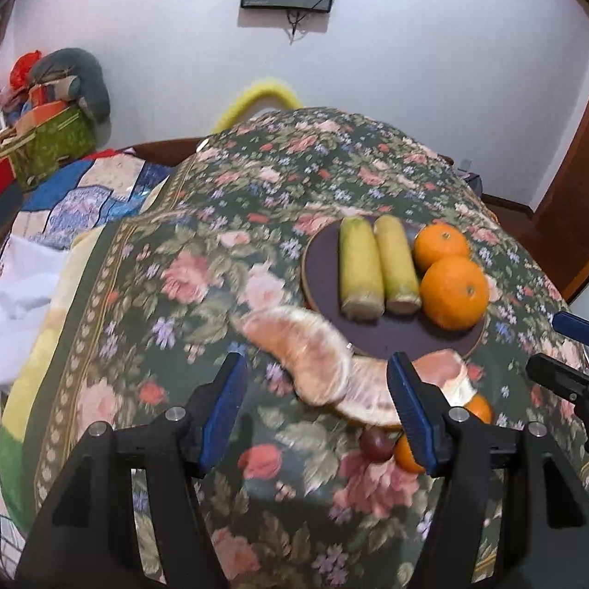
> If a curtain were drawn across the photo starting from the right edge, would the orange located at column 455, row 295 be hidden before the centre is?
yes
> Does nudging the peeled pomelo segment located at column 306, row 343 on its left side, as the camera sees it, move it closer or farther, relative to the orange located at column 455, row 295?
closer
